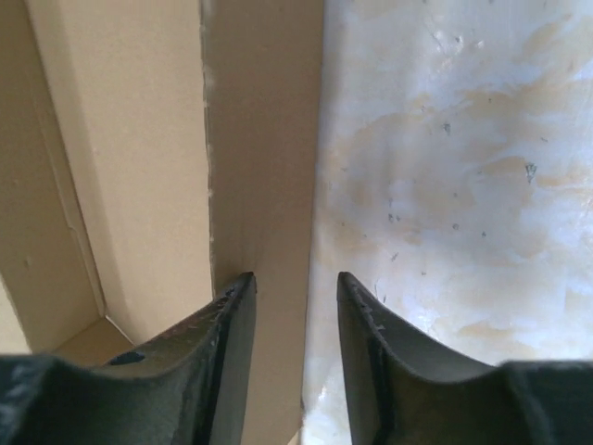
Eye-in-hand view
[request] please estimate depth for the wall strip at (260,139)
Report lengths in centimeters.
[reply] 13.7 centimeters
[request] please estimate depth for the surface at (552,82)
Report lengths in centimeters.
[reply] 11.5 centimeters
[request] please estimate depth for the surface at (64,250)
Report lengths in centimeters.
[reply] 27.2 centimeters
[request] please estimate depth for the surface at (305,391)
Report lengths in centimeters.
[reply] 23.9 centimeters
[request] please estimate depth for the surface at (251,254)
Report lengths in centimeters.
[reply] 15.4 centimeters
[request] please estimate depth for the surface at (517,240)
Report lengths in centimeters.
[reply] 13.9 centimeters
